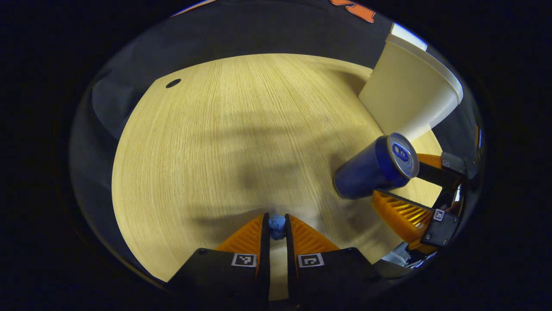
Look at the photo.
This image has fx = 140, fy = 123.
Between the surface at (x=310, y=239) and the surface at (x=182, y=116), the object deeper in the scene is the surface at (x=182, y=116).
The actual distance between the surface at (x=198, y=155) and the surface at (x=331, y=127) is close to 23 centimeters.
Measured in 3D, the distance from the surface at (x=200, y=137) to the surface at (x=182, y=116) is 8 centimeters.
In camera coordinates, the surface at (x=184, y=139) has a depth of 19 centimeters.
